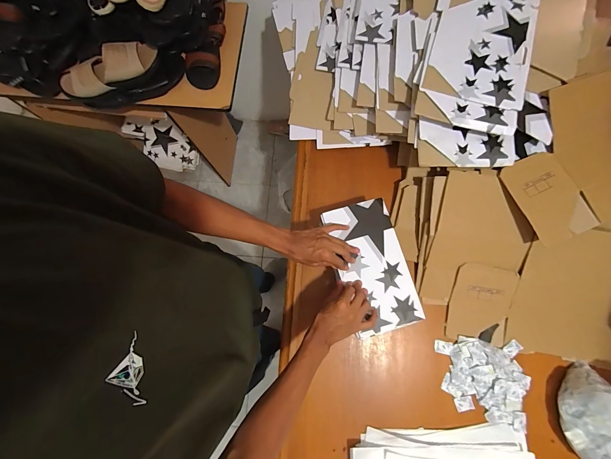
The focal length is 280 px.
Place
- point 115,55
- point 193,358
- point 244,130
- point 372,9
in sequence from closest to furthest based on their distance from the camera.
point 193,358 → point 372,9 → point 115,55 → point 244,130

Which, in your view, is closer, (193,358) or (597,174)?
(193,358)

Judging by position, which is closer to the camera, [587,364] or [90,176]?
[90,176]

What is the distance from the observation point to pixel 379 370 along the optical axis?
0.661m

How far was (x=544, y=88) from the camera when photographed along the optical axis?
0.627m

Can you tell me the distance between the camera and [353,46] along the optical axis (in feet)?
2.413

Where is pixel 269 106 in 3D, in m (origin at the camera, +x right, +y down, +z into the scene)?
(-0.208, -0.715, 1.621)

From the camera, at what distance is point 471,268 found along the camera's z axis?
0.665 metres

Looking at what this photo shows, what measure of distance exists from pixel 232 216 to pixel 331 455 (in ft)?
1.915

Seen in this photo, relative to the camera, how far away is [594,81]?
635 millimetres

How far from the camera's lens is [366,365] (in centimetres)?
66.3

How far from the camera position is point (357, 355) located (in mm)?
663

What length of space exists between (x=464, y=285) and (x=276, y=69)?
4.173 feet

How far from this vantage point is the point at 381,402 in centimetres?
64.7

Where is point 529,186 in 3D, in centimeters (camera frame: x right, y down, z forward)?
(49.1, -9.4, 61.1)

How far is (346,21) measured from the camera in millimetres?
752

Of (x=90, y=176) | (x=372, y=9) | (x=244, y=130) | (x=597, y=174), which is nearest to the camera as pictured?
(x=90, y=176)

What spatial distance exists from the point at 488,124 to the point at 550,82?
218mm

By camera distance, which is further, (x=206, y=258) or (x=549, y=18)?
(x=549, y=18)

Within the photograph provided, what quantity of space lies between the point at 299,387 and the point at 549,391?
621 mm

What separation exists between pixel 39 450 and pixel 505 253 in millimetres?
786

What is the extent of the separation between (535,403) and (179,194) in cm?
90.1

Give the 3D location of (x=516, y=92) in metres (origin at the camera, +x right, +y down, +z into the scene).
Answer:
(0.438, -0.283, 0.578)
